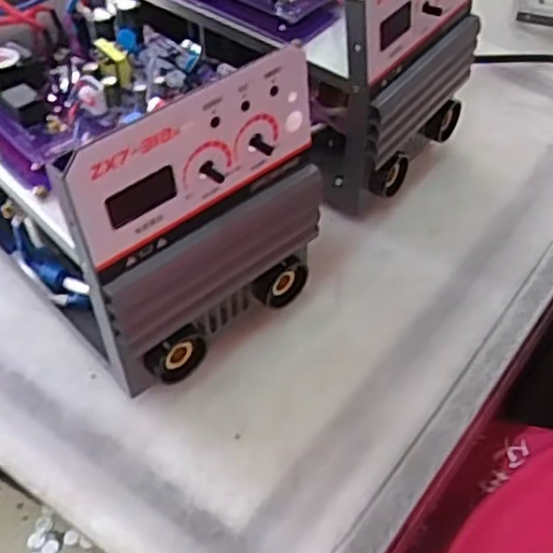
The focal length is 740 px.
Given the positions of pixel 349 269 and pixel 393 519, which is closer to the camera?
pixel 393 519

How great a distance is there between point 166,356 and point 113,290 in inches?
3.11

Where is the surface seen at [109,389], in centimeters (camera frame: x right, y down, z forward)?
(-10.5, 7.1, 47.6)

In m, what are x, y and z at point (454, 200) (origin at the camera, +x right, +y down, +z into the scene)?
(0.148, -0.063, 0.601)

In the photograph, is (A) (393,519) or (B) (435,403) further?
(B) (435,403)

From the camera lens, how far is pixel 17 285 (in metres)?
0.539

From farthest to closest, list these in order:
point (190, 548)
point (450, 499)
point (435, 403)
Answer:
point (450, 499), point (435, 403), point (190, 548)

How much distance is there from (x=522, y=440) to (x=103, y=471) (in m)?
0.357

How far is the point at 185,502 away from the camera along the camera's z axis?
429mm

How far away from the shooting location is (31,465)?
446mm

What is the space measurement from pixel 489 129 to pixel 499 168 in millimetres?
48

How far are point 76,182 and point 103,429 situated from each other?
18.1 centimetres

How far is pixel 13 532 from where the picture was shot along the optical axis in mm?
499

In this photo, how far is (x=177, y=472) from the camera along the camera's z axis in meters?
0.441

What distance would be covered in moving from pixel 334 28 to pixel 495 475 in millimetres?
383

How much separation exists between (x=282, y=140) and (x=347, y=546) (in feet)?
0.751

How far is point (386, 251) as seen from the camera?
1.830 ft

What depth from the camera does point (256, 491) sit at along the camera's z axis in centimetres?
43.2

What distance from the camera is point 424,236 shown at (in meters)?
0.573

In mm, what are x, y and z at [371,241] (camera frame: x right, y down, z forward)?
(73, -27, 563)

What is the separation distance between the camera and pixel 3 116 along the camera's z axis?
0.424m

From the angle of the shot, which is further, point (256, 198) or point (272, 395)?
point (272, 395)

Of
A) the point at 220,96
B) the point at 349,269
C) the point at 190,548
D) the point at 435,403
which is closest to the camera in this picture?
the point at 220,96
